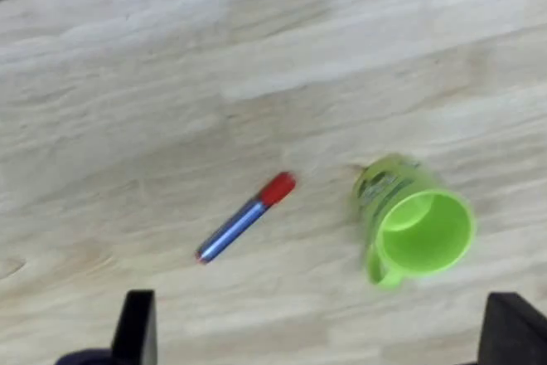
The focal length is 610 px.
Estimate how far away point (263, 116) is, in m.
0.580
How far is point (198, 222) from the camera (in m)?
0.630
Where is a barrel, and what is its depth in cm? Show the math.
Position in the image: (230, 231)
Edge pixels: (197, 260), (262, 201)
Size in the image = sqrt((262 - 197)**2 + (260 - 201)**2) = 88 px
Actual size ~ 9.3 cm
Depth = focal length * actual size / size in the image = 610 * 9.3 / 88 = 64.5 cm
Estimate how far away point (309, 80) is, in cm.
56.5
